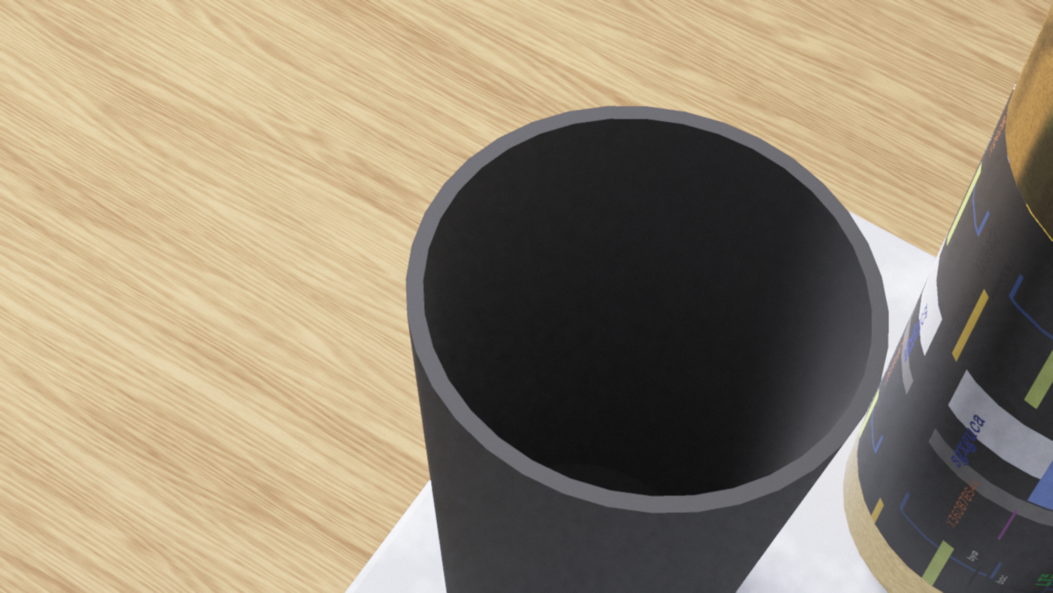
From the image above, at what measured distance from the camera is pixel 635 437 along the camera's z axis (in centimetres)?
43.5

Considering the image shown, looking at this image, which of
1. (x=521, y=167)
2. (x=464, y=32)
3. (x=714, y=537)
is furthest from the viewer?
(x=464, y=32)

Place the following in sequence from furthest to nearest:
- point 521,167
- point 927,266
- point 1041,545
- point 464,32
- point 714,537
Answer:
point 464,32 > point 927,266 > point 1041,545 > point 521,167 > point 714,537

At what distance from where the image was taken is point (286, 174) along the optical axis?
1.421 meters

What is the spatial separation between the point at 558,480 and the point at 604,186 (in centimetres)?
7.6

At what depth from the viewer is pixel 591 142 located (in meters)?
0.367

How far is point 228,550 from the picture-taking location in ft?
4.116

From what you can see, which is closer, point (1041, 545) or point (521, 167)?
point (521, 167)

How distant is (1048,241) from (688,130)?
6.9 centimetres

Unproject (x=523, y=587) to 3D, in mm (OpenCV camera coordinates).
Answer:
(-1, 53, 366)

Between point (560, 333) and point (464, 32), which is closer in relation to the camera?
point (560, 333)

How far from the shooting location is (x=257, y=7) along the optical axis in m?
1.505

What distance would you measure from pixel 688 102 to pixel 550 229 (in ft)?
3.680

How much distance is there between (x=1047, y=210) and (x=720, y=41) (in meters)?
1.210

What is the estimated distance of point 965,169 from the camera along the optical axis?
1.477 meters

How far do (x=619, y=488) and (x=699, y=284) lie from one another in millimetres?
69

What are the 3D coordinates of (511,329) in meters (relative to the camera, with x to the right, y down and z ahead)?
(-0.003, 0.007, 0.399)

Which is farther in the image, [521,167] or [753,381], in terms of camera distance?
[753,381]

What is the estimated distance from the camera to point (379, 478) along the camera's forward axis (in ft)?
4.239

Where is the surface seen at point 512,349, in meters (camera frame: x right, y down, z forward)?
(-0.003, 0.011, 0.405)

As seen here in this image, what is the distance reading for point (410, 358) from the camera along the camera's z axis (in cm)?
134.4

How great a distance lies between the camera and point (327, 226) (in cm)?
139.9

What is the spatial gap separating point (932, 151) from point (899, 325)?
103.3cm
